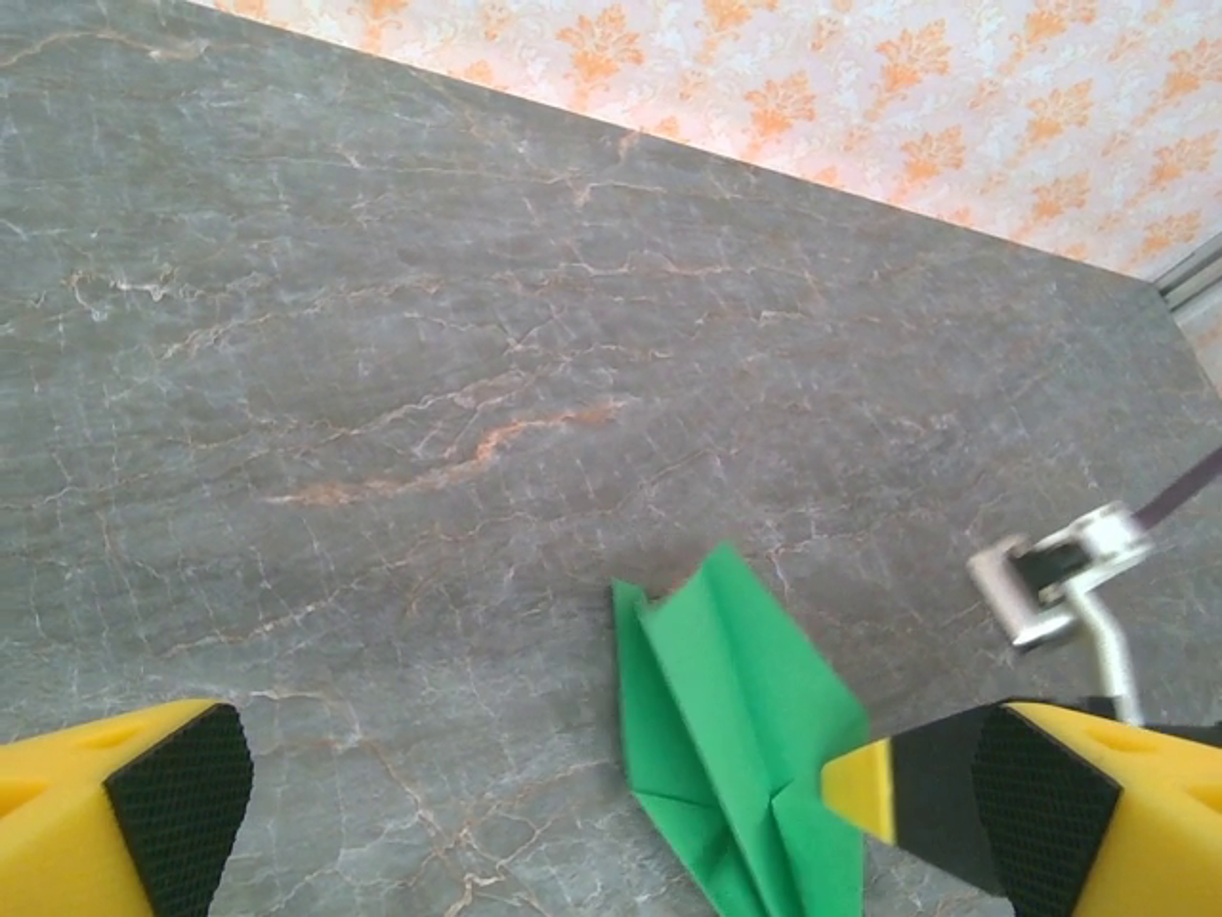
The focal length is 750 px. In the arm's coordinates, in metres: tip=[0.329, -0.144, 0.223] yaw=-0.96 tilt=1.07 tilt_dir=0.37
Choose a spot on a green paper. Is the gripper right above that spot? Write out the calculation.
Green paper: pixel (736, 711)
Where the gripper would land: (378, 862)
Offset right in the picture: about 0.137 m
Offset up in the picture: about 0.059 m
Picture right, in the arm's axes = (cos(yaw), sin(yaw)) = (cos(-0.96), sin(-0.96)) = (0.574, -0.819)
Picture up, in the arm's axes = (-sin(yaw), cos(yaw)) = (0.819, 0.574)
Move = offset right * picture right + offset up * picture up = 0.137 * (0.574, -0.819) + 0.059 * (0.819, 0.574) = (0.127, -0.078) m
Target = tip + move = (0.329, -0.144) + (0.127, -0.078) = (0.456, -0.222) m
Distance to move = sqrt(0.127^2 + (-0.078)^2) = 0.149 m
Lined up (within 0.02 m)? 0.149 >= 0.02, so no
